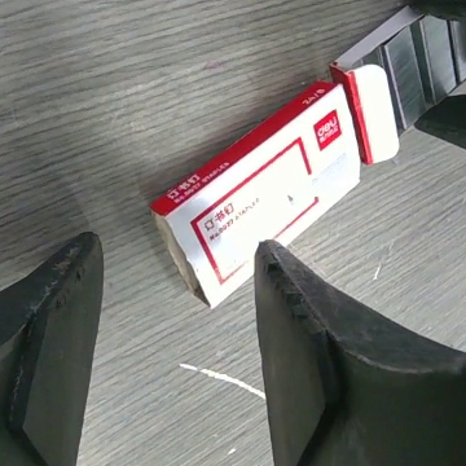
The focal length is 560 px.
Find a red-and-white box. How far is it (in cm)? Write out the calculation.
Location: (276, 180)
Endpoints: (175, 261), (354, 129)
Apparent size = √((354 − 175)² + (261 − 129)²) = 222 px
Physical size ≈ 7.1 cm
Distance from the camera = focal length × physical size ÷ apparent size = 560 × 7.1 ÷ 222 = 17.9 cm
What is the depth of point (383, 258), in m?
0.235
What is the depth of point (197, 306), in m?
0.182
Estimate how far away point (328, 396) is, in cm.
6.8
